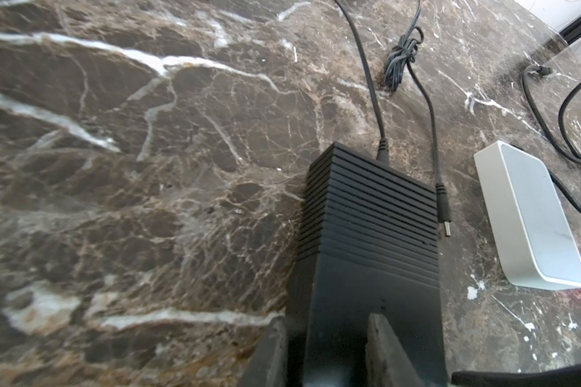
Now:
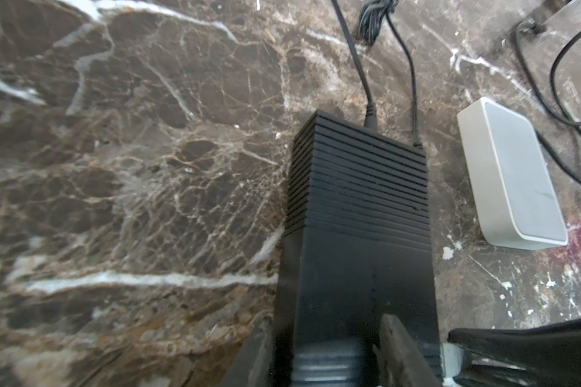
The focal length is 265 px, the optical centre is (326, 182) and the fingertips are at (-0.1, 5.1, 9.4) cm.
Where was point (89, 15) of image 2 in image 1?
[157, 71]
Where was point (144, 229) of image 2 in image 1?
[200, 268]
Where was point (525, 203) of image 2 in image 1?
[543, 243]
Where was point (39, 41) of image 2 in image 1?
[117, 95]
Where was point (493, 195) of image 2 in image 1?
[513, 234]
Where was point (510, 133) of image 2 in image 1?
[526, 174]
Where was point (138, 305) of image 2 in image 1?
[195, 342]
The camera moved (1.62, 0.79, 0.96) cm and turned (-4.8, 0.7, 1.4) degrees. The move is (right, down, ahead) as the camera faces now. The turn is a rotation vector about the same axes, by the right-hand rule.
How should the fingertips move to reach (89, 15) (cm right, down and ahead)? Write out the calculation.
Match in image 1: (157, 71)
Lens distortion: small
Without the rotation = (157, 71) rotated by (4.8, -0.7, -1.4) degrees = (142, 47)
Disparity in x = 142 - 89 = 53 px
Pixels from centre = 142 - 326 = -184 px
Depth = (focal length * move right - pixels from centre * move ahead) / disparity = (265 * 1.62 - (-184) * 0.96) / 53 = (429.3 - (-176.64)) / 53 = 605.94 / 53 = 11.4 cm
Right of the camera ≈ -10.2 cm
Down from the camera ≈ -6.8 cm
Offset = (right, down, depth) - fingertips = (-10.2, -6.8, 11.4) - (-0.1, 5.1, 9.4) = (-10.1, -11.9, 2.0) cm
Between the fingers? no
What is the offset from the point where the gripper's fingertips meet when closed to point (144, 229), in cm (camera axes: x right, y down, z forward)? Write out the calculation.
Match in image 1: (200, 268)
Lens distortion: small
Without the rotation = (200, 268) rotated by (4.8, -0.7, -1.4) degrees = (201, 247)
Disparity in x = 201 - 144 = 57 px
Pixels from centre = 201 - 326 = -125 px
Depth = (focal length * move right - pixels from centre * move ahead) / disparity = (265 * 1.62 - (-125) * 0.96) / 57 = (429.3 - (-120)) / 57 = 549.3 / 57 = 9.6 cm
Right of the camera = (x - centre x) * depth / focal length = (144 - 326) * 9.6 / 265 = -6.6 cm
Down from the camera = (y - centre y) * depth / focal length = (229 - 182) * 9.6 / 265 = 1.7 cm
Offset = (right, down, depth) - fingertips = (-6.6, 1.7, 9.6) - (-0.1, 5.1, 9.4) = (-6.5, -3.4, 0.2) cm
Between the fingers? no
